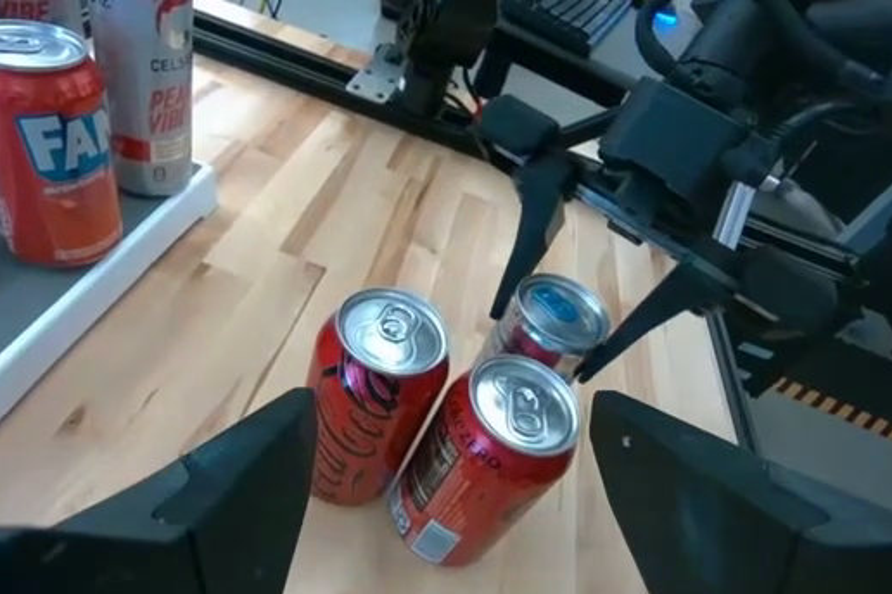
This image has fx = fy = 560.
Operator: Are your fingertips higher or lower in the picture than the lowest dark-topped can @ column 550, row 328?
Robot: The fingertips are lower in the picture.
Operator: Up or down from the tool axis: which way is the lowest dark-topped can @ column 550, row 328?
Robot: The gripper should go down.
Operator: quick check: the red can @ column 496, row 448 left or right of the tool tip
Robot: Right, that's it.
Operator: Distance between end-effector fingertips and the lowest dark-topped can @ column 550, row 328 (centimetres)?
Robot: Around 17.8 centimetres, I'd say.
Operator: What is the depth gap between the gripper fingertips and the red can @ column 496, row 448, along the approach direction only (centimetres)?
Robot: About 10.4 centimetres.
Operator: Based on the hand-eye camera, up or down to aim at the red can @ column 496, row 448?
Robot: Down, in its own frame.
